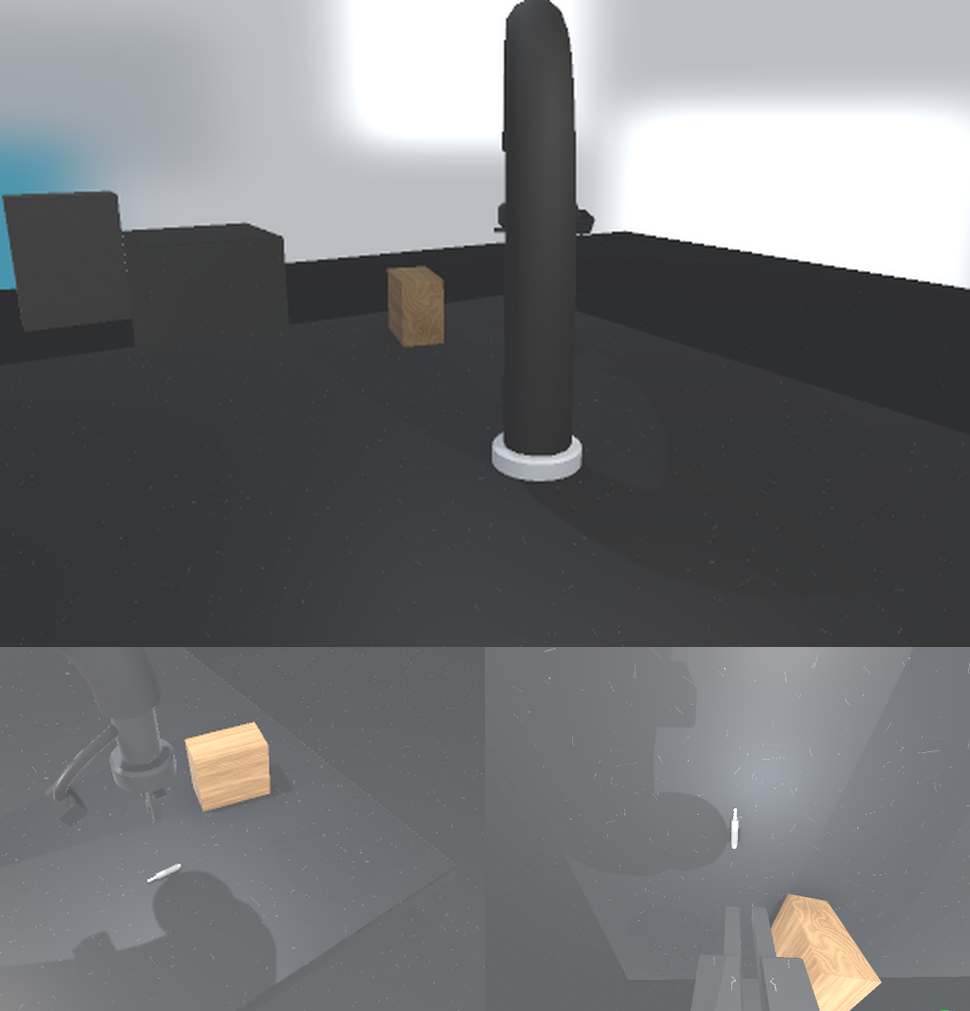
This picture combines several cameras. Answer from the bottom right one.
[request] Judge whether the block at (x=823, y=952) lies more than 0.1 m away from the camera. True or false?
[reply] True
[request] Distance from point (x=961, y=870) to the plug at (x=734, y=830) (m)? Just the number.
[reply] 0.324
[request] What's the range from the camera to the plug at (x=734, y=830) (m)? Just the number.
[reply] 0.201
